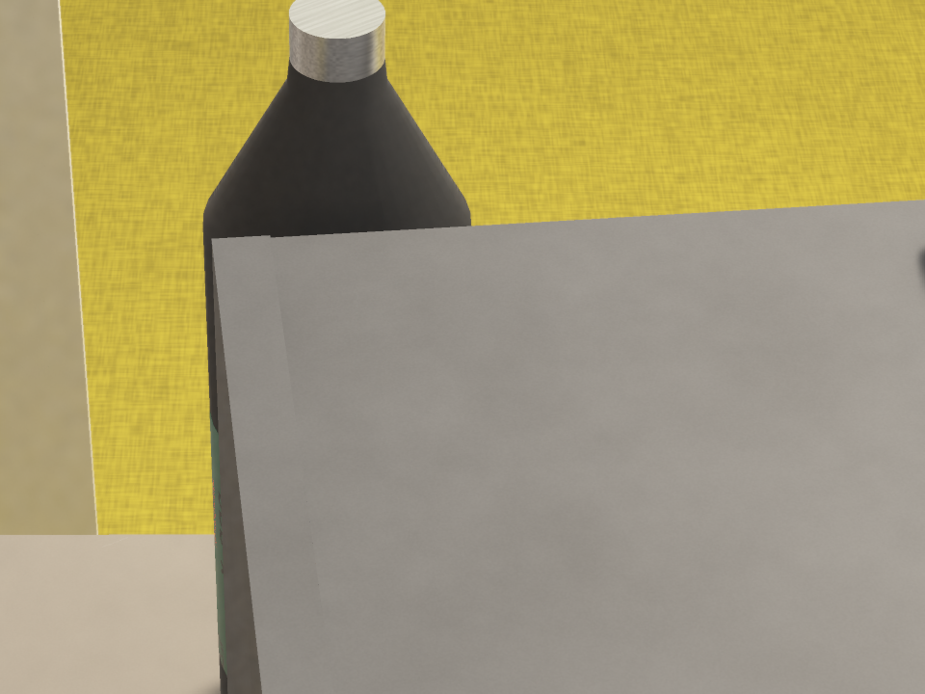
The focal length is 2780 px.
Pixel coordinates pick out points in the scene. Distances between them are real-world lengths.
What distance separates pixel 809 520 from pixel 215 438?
26.5 cm

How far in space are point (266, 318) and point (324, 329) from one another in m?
0.018

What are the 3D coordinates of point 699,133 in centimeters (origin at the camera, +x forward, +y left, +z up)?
(295.2, -25.1, 22.6)

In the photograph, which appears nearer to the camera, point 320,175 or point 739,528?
point 739,528

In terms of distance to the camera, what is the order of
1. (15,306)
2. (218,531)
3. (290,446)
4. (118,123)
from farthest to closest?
(118,123)
(15,306)
(218,531)
(290,446)

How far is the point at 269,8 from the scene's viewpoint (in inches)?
123.15

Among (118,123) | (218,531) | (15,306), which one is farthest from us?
(118,123)

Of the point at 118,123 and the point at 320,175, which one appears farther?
the point at 118,123

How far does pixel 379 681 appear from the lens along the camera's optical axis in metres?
0.702

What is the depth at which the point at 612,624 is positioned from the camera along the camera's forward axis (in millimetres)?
721

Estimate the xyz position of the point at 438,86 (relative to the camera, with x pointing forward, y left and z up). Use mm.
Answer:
(3011, 26, 282)

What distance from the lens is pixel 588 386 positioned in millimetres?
798

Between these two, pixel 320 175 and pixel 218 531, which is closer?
pixel 320 175

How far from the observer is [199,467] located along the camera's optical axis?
2505mm

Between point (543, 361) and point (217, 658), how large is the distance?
0.320 m

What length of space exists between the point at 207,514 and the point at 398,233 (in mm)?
1626

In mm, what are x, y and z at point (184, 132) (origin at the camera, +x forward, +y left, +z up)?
(2928, 292, 226)

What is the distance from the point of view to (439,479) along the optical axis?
764 mm

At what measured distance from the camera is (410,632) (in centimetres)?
71.6

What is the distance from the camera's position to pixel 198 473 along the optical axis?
8.199 ft

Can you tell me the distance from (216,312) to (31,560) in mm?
305

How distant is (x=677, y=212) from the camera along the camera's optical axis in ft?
9.309

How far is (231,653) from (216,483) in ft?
0.267
